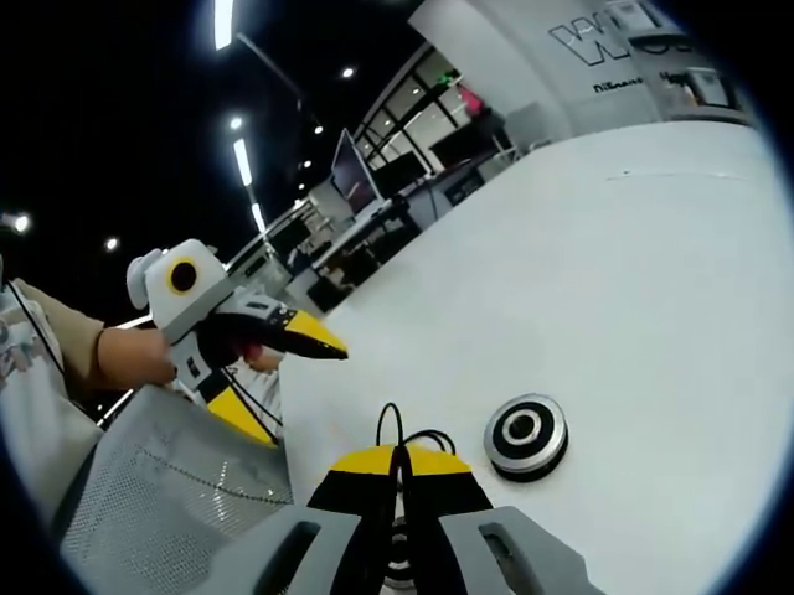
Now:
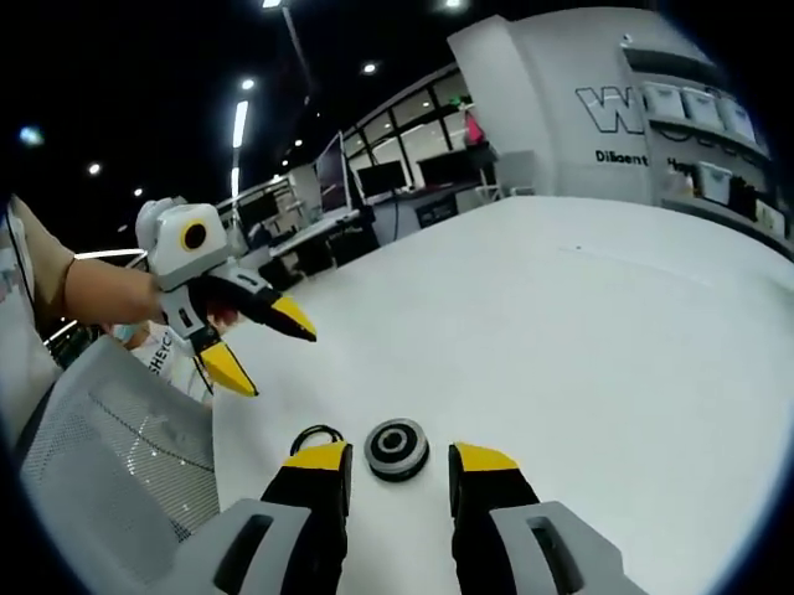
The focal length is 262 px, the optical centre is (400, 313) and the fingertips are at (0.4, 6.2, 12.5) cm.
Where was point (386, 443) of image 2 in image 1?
[513, 431]
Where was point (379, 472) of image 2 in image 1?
[506, 473]
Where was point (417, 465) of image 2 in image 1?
[557, 456]
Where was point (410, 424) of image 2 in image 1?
[542, 401]
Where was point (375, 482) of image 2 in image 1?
[501, 485]
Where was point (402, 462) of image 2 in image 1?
[539, 456]
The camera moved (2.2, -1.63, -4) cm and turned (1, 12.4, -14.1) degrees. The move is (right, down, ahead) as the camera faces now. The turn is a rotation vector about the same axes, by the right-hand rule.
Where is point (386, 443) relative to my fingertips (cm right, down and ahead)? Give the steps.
Match in image 1: (513, 431)
Lens distortion: too large to triangulate
Estimated depth ≈ 15.5 cm
Right of the camera ≈ -0.9 cm
Down from the camera ≈ 8.4 cm
Offset = (right, down, depth) - fingertips = (-0.9, 8.4, 15.5) - (0.4, 6.2, 12.5) = (-1.3, 2.2, 3.0) cm
If I closed now, would that point be between the fingertips? no
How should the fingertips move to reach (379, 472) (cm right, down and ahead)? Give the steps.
Match in image 1: (506, 473)
Lens distortion: too large to triangulate
Estimated depth ≈ 14.5 cm
Right of the camera ≈ -1.4 cm
Down from the camera ≈ 10.1 cm
Offset = (right, down, depth) - fingertips = (-1.4, 10.1, 14.5) - (0.4, 6.2, 12.5) = (-1.8, 3.9, 2.0) cm
If I closed now, would that point be between the fingertips? no
